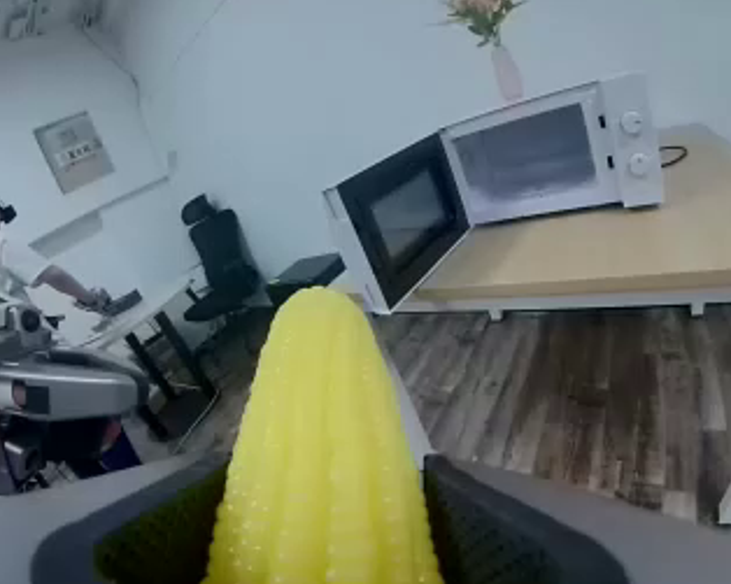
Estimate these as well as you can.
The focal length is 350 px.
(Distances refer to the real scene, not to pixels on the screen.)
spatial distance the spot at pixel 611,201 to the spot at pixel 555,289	0.29 m.
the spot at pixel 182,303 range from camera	2.61 m.
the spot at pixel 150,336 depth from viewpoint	2.24 m.
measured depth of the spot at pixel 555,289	0.54 m.
